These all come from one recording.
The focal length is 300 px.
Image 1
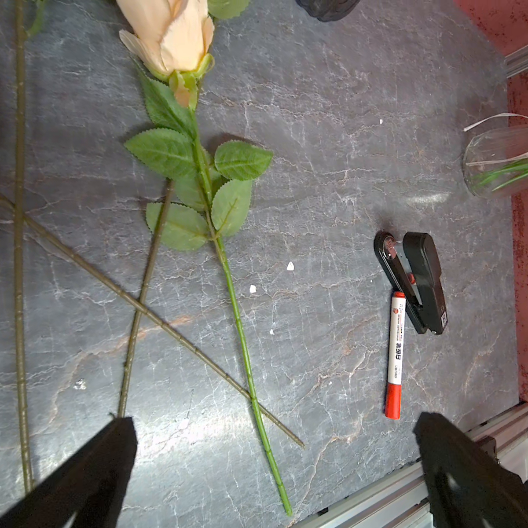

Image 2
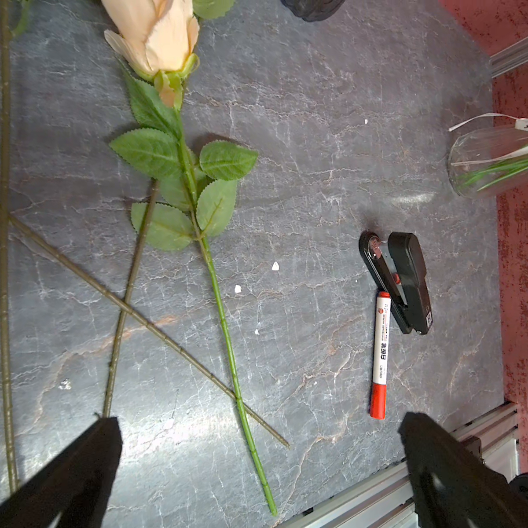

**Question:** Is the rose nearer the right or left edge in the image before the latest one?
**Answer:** left

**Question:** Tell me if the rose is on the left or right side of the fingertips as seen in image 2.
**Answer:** left

